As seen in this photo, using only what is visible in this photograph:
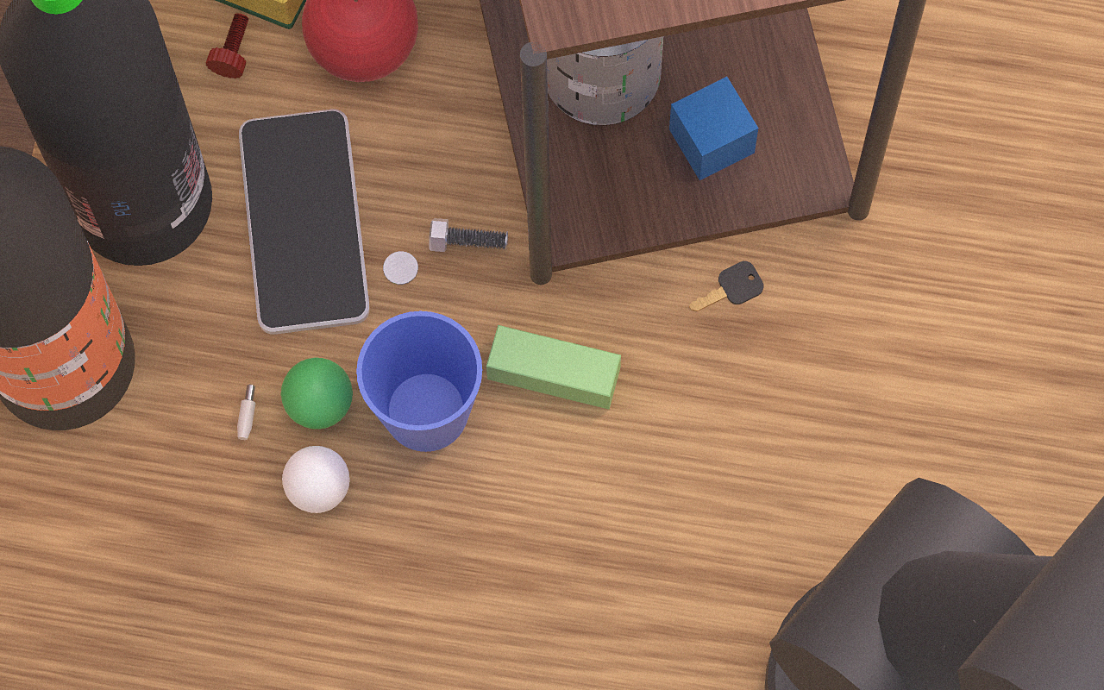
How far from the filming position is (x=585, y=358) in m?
1.661

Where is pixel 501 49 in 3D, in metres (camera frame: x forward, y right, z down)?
(1.746, -0.032, -0.186)

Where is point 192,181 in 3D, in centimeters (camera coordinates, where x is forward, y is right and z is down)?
(165.6, -21.4, -9.8)

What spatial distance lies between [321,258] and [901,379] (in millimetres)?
362

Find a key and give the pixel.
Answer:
(733, 286)

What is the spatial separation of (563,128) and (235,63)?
0.686 feet

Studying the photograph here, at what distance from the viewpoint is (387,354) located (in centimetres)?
163.9

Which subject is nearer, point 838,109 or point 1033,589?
point 1033,589

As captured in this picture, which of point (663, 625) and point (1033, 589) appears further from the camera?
point (663, 625)

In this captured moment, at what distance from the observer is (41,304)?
4.885 feet

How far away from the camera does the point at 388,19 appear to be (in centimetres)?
169.6

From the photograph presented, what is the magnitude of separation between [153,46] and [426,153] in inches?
10.78

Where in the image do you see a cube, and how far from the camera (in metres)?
(713,128), 1.685 metres

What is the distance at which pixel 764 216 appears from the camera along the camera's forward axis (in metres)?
1.707

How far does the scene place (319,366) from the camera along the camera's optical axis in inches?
64.84

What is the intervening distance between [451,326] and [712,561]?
8.28 inches

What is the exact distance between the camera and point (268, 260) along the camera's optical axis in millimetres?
1702

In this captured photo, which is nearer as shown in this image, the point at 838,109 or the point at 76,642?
the point at 76,642

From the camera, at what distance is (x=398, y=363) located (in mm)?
1658
